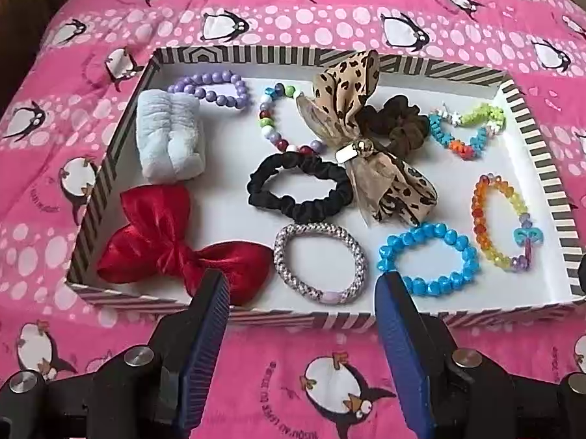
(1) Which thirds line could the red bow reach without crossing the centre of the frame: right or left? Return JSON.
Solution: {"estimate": "left"}
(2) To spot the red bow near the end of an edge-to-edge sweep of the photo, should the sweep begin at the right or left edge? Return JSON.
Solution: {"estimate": "right"}
